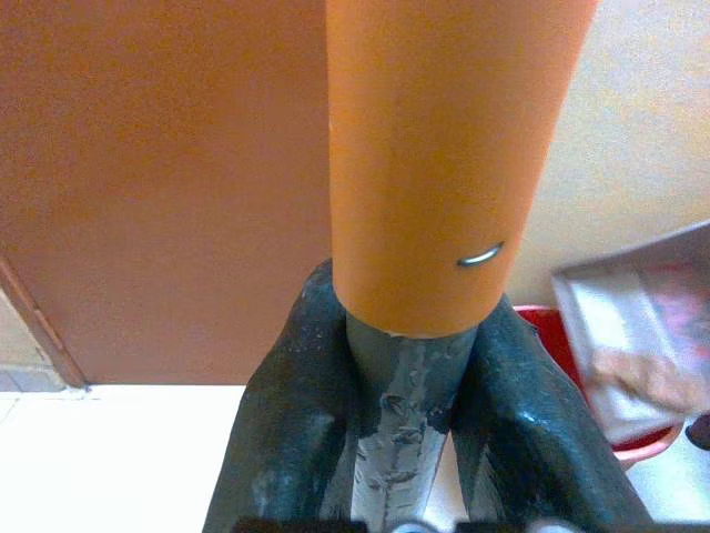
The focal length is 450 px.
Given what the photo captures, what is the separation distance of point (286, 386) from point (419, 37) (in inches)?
1.82

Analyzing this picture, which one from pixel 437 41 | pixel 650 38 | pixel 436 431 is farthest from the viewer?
pixel 650 38

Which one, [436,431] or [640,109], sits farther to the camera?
[640,109]

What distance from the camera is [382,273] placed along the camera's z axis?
5.7 centimetres

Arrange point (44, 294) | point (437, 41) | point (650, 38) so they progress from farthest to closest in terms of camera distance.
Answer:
point (44, 294), point (650, 38), point (437, 41)

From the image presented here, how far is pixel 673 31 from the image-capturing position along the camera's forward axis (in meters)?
0.57

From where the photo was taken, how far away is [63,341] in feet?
3.10

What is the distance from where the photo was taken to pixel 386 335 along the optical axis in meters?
0.06

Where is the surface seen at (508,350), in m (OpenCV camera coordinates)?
(0.022, 0.012, 0.067)

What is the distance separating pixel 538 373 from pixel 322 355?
31 millimetres

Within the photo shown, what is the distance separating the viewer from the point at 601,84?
0.61m

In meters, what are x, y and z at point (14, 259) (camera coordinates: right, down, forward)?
(-0.623, -0.016, 0.808)

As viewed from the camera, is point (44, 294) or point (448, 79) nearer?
point (448, 79)

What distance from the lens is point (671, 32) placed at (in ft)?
1.86

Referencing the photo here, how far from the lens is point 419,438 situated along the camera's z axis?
0.254ft

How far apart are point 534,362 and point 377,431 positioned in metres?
0.03

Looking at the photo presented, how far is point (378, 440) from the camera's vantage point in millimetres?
80

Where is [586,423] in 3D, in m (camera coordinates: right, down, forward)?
(0.030, 0.021, 0.060)

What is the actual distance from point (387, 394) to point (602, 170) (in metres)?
0.75

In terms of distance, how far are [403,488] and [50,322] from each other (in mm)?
1036

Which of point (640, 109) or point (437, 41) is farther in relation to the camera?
point (640, 109)

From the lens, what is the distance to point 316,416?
0.06 metres
